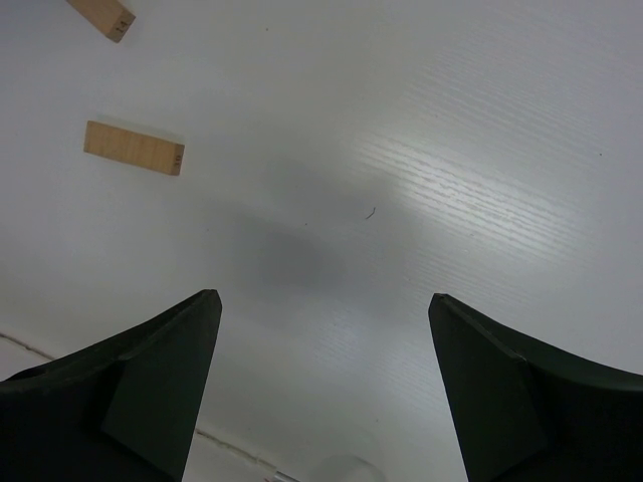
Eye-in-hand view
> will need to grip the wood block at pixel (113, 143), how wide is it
2.4 centimetres
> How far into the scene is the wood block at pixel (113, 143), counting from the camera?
30.1 centimetres
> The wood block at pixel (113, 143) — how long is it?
7.7 centimetres
